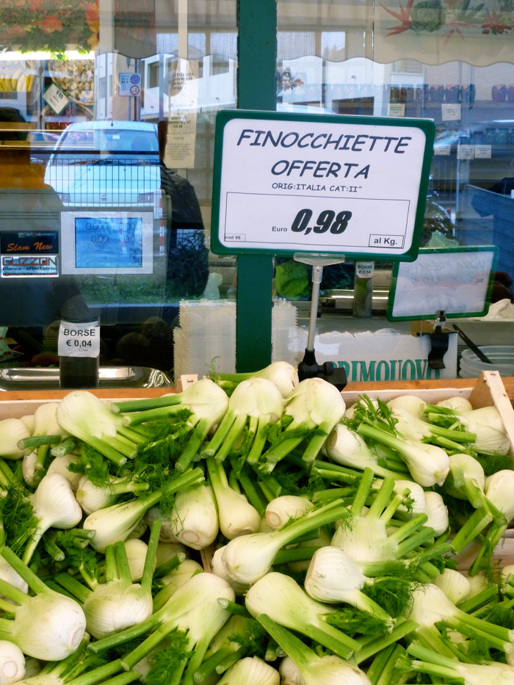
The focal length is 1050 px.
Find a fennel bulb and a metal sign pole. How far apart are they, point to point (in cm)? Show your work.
Fennel bulb: at (171, 610), depth ≈ 116.9 cm
Metal sign pole: at (310, 354), depth ≈ 146.5 cm
Offset in the image plane ≈ 32.9 cm
Depth offset = 146.5 − 116.9 = 29.6 cm
Total distance = √(offset in the image plane² + depth offset²) = √(32.9² + 29.6²) = 44.3 cm
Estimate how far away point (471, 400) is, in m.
1.512
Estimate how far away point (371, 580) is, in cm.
117.3
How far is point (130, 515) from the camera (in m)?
1.232
